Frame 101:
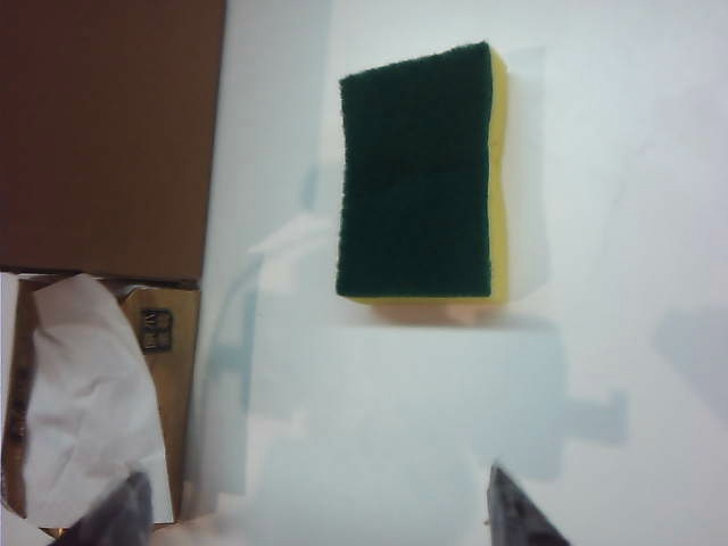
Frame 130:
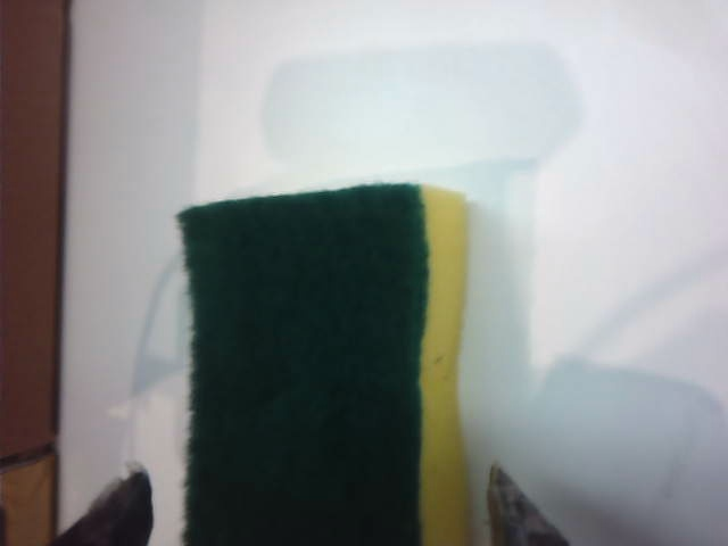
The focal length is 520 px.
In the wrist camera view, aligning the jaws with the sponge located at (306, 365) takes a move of 0.007m left and 0.000m up.
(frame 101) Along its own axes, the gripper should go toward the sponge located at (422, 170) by 0.028m right and 0.005m up.
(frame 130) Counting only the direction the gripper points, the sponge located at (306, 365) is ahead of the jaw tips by 0.028m.
